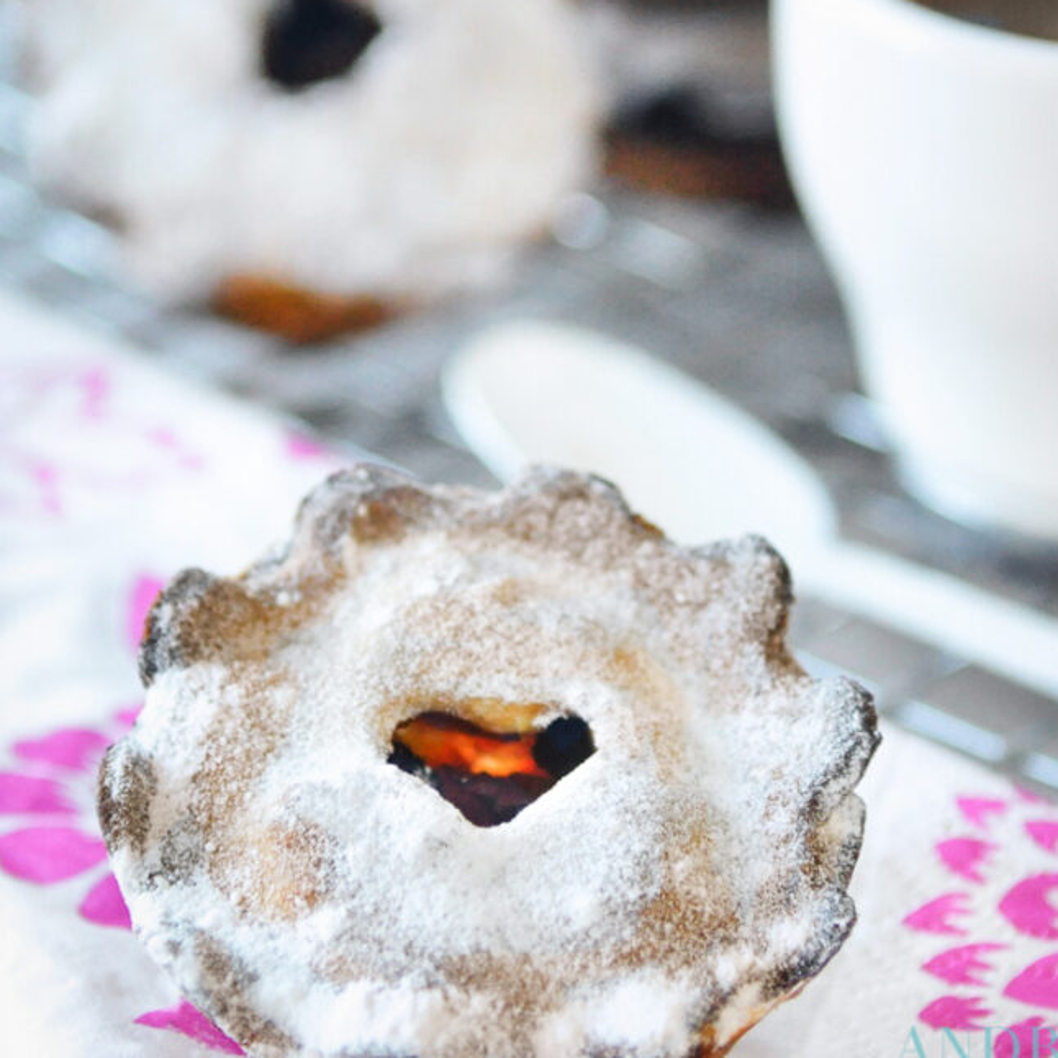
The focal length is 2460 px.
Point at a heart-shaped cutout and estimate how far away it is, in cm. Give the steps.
Pixel: (490, 762)
Edge pixels: (388, 760), (583, 762)
Span in the image = sqrt((583 - 388)^2 + (762 - 760)^2) = 195 px
Real span: about 2.0 cm
Depth = focal length * real span / span in the image = 2460 * 2.0 / 195 = 25.2 cm
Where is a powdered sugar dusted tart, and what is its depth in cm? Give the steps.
Pixel: (546, 696)
Edge pixels: (107, 775), (854, 795)
Span in the image = sqrt((854 - 107)^2 + (795 - 775)^2) = 747 px
Real span: about 7.2 cm
Depth = focal length * real span / span in the image = 2460 * 7.2 / 747 = 23.7 cm
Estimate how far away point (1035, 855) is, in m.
0.268
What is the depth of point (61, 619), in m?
0.297
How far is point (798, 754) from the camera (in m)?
0.240
